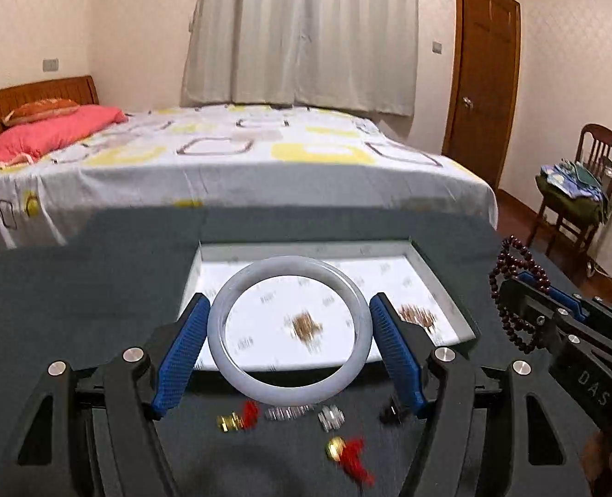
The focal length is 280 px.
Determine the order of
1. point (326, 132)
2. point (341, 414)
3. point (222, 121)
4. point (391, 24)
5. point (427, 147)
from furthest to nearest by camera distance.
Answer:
1. point (427, 147)
2. point (391, 24)
3. point (222, 121)
4. point (326, 132)
5. point (341, 414)

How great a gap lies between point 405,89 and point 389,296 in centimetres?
195.0

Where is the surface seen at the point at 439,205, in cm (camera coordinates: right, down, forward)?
(34.9, -10.8, 68.0)

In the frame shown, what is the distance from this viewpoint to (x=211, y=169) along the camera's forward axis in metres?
0.60

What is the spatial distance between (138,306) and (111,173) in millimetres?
466

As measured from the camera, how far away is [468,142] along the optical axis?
80.95 inches

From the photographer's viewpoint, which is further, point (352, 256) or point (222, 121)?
point (222, 121)

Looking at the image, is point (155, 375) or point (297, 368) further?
point (297, 368)

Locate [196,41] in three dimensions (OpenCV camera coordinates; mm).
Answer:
(-725, -1386, 1435)

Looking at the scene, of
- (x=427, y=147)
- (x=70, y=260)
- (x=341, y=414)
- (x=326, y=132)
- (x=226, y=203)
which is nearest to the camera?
(x=341, y=414)

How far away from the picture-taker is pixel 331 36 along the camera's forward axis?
1506 mm

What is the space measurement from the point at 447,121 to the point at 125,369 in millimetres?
2512

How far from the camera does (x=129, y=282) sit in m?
0.34

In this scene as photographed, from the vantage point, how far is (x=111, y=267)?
361mm

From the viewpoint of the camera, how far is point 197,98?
1.66 meters

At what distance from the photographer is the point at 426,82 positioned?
177.8cm

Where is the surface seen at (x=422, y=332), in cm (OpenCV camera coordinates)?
(4.0, 3.0, 9.0)

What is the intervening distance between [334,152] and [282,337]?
55.3 centimetres

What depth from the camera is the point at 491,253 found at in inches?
18.47

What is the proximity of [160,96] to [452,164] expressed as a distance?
194.3 centimetres

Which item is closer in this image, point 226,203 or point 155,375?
point 155,375

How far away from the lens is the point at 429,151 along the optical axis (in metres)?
2.11

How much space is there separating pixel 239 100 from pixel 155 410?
1971 mm
